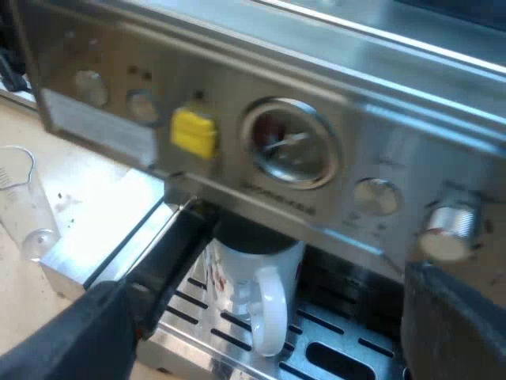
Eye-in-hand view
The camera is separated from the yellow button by 222 millimetres.
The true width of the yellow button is 23 millimetres.
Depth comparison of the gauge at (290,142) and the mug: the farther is the mug.
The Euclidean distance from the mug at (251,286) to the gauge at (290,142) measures 172 millimetres.
